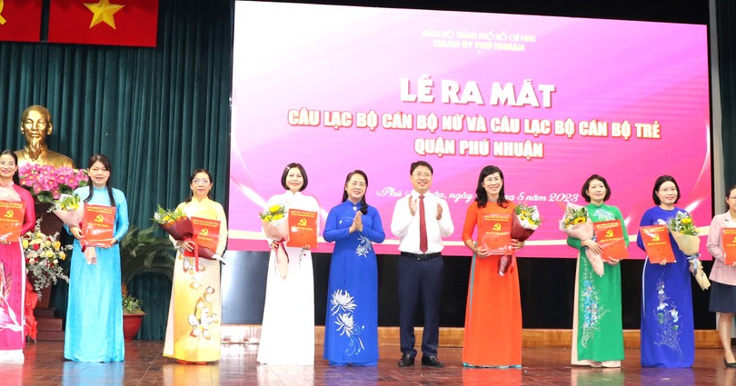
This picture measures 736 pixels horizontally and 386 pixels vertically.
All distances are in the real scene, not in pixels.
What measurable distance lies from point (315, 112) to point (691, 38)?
147 inches

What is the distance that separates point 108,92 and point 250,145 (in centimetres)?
147

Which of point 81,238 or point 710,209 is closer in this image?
point 81,238

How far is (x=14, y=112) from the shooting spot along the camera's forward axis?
26.2ft

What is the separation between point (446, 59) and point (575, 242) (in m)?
2.55

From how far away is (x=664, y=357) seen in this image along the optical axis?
6.35 metres

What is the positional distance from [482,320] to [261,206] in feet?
8.72

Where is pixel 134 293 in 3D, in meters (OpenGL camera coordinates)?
(-2.14, -0.92, -7.90)

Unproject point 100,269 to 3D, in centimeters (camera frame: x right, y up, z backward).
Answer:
(-181, -52, -581)

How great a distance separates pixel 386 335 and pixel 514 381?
111 inches

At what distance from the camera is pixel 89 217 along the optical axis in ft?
18.6

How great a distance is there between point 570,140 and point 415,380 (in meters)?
3.79

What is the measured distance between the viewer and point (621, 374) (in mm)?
5800

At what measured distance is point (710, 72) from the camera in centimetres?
903

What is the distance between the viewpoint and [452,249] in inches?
318

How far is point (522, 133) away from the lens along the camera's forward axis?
8150 millimetres

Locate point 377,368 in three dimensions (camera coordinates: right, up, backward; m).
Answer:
(0.06, -1.17, -5.81)

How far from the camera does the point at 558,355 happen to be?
23.9 feet

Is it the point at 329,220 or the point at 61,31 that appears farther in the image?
the point at 61,31

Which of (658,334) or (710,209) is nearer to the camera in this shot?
(658,334)

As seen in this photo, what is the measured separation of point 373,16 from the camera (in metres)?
8.20
